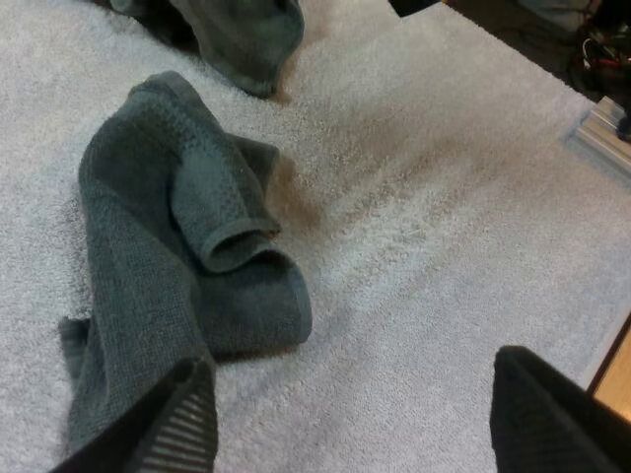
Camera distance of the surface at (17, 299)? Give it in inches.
roughly 13.8 inches
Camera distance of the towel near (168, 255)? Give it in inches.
roughly 13.0 inches
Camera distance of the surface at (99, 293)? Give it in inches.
roughly 12.2 inches
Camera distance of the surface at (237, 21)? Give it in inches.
roughly 20.5 inches
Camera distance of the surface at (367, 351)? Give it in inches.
roughly 15.2 inches
